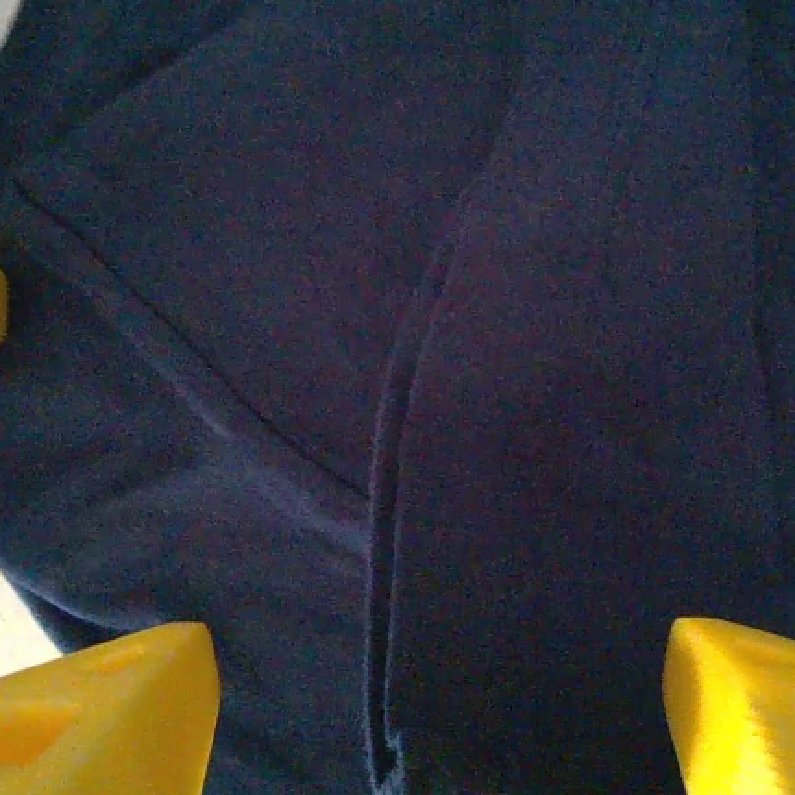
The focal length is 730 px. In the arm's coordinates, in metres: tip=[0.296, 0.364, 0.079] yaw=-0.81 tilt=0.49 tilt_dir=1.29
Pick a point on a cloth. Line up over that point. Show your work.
Cloth: pixel (583, 311)
Where the gripper would land: (500, 563)
Error right in the image ~ 0.015 m
Error up in the image ~ 0.046 m
Image right, in the arm's axes = (cos(yaw), sin(yaw)) = (cos(-0.81), sin(-0.81)) = (0.689, -0.724)
Image up, in the arm's axes = (-sin(yaw), cos(yaw)) = (0.724, 0.689)
Move = error right * image right + error up * image up = 0.015 * (0.689, -0.724) + 0.046 * (0.724, 0.689) = (0.044, 0.021) m
Target = tip + move = (0.296, 0.364) + (0.044, 0.021) = (0.340, 0.385) m
Length of the move = sqrt(0.044**2 + 0.021**2) = 0.049 m
Already lined up (within 0.02 m)? 0.049 >= 0.02, so no
